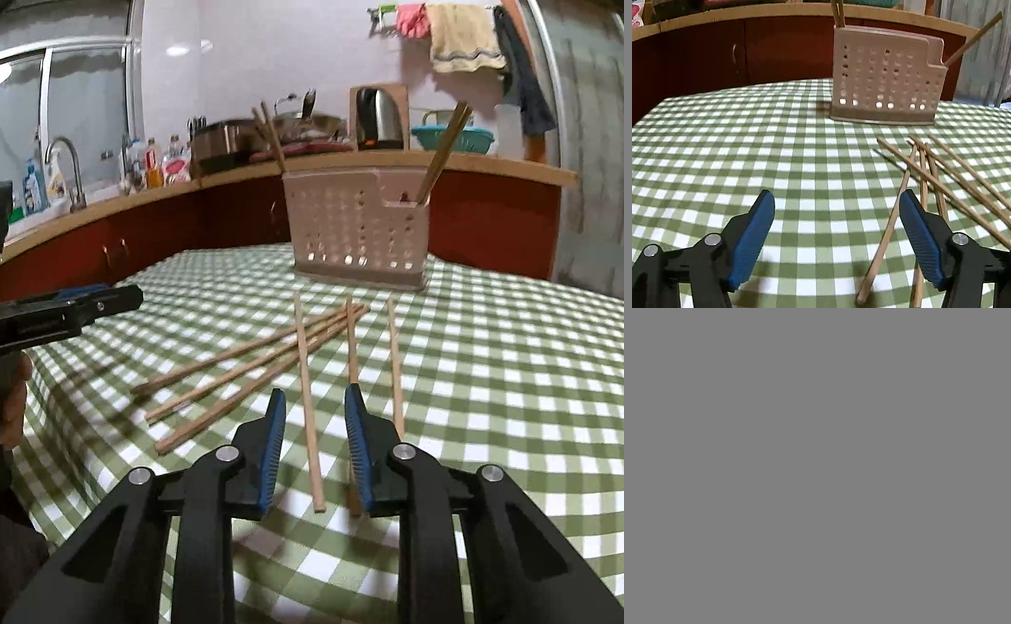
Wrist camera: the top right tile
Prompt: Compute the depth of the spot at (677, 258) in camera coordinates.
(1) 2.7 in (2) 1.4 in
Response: 1

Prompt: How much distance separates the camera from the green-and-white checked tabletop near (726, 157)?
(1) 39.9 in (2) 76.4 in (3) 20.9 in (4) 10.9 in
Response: 4

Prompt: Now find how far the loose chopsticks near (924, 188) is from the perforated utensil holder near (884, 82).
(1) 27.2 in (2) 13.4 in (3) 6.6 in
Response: 3

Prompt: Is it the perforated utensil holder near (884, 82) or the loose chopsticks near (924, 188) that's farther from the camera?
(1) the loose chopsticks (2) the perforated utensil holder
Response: 2

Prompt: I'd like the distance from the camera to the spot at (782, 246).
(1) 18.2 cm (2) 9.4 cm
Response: 1

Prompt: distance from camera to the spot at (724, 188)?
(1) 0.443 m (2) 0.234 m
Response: 2

